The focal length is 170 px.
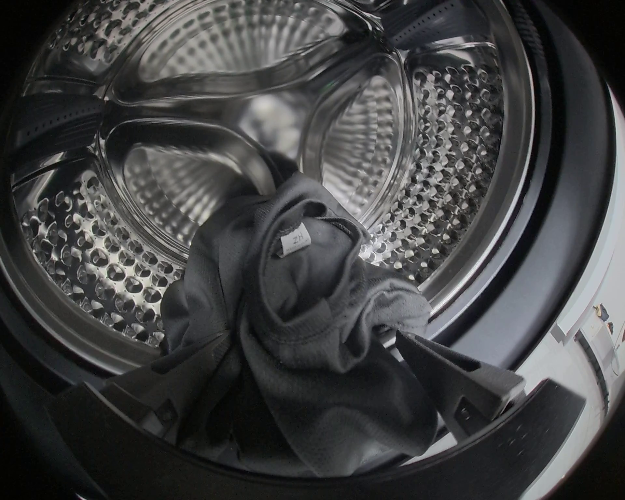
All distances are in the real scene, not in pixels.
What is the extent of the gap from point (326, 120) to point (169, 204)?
0.25m

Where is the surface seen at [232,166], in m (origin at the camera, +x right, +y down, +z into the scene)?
(-0.100, -0.106, 0.190)

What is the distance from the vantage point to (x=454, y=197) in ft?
0.61

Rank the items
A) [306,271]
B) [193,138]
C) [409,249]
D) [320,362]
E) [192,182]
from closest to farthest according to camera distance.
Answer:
[320,362]
[306,271]
[193,138]
[192,182]
[409,249]

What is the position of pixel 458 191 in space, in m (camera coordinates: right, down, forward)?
(0.203, -0.080, 0.180)

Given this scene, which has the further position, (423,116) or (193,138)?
(423,116)

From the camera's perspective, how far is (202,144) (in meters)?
0.17

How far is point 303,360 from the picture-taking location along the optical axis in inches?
2.65

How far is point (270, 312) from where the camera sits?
0.07m

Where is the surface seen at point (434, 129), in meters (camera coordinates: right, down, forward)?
(0.189, -0.185, 0.189)

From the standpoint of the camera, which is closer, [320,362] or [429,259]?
[320,362]

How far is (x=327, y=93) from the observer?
16.4 centimetres

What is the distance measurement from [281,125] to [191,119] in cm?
11.2

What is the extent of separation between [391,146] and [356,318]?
31.4 cm

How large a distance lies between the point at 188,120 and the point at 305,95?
14.6 centimetres

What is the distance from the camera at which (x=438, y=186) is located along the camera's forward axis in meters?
0.21

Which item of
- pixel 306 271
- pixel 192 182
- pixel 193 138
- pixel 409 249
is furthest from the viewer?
pixel 409 249

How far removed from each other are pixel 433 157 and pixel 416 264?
0.17 meters

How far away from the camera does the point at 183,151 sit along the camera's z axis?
0.16 meters

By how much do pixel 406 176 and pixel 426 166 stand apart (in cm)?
4.5

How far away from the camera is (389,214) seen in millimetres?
288

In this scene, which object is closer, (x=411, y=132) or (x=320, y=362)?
(x=320, y=362)

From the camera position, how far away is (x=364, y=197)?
0.31 metres
